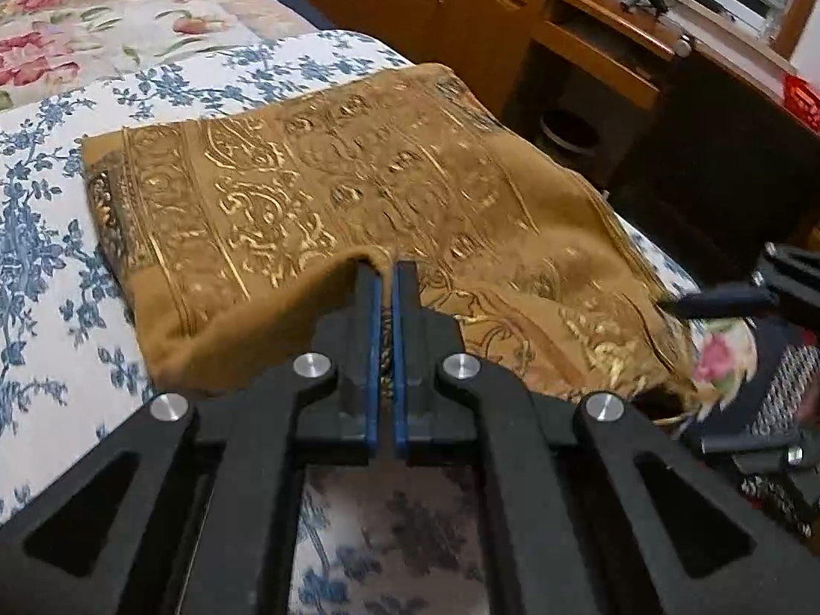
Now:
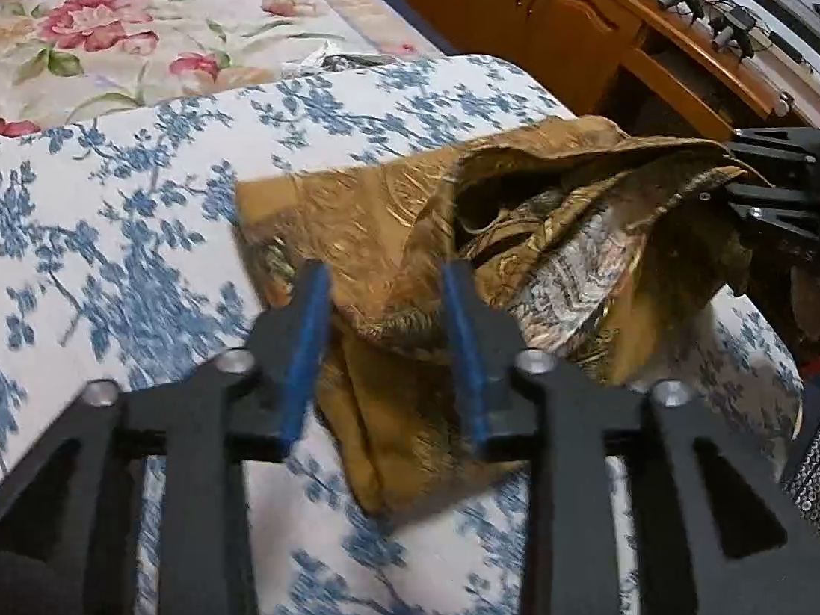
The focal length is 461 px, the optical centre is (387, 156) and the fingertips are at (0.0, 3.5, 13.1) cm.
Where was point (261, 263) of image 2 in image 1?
[93, 198]
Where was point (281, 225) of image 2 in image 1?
[106, 164]
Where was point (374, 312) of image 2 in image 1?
[176, 231]
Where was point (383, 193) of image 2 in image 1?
[202, 141]
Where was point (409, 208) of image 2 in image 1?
[226, 152]
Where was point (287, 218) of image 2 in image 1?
[112, 159]
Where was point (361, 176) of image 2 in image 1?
[182, 128]
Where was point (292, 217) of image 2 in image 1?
[116, 159]
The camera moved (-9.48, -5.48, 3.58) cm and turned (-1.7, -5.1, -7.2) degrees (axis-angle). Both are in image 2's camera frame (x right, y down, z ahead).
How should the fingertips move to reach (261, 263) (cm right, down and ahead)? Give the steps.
Same point in image 1: (93, 198)
Lens distortion: too large to triangulate
Estimated depth ≈ 21.2 cm
Right of the camera ≈ -6.1 cm
Down from the camera ≈ 5.2 cm
Offset = (right, down, depth) − fingertips = (-6.1, 5.2, 21.2) − (0.0, 3.5, 13.1) = (-6.1, 1.7, 8.1) cm
Is that point where the fingertips would close? no
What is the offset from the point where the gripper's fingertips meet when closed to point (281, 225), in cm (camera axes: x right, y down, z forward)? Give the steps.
Same point in image 1: (106, 164)
Lens distortion: too large to triangulate
Estimated depth ≈ 21.4 cm
Right of the camera ≈ -5.1 cm
Down from the camera ≈ 3.3 cm
Offset = (right, down, depth) − fingertips = (-5.1, 3.3, 21.4) − (0.0, 3.5, 13.1) = (-5.1, -0.2, 8.3) cm
Is that point where the fingertips would close? no
